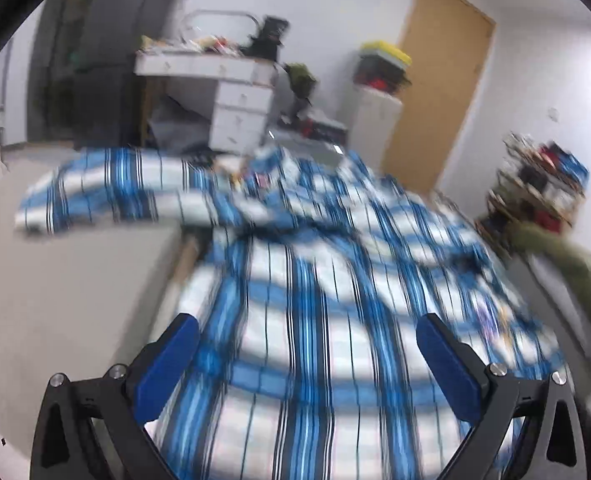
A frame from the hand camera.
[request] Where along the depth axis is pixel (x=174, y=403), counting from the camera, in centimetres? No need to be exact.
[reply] 14 cm
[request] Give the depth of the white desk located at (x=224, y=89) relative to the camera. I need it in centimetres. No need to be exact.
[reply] 132 cm
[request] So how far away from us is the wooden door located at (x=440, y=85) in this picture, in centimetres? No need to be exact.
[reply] 175 cm
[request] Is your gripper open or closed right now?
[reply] Open
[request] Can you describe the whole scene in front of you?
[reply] A checked garment in blue, white and black is spread out in front of me, with one sleeve stretched to the left over a pale grey surface. Behind it is a room with a white desk with drawers, a door and a cluttered rack on the right. My two gripper fingers, black with blue pads, show at the bottom corners.
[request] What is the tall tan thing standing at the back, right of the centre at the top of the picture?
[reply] A wooden door
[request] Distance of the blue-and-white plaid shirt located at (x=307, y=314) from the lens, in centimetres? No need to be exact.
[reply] 26 cm
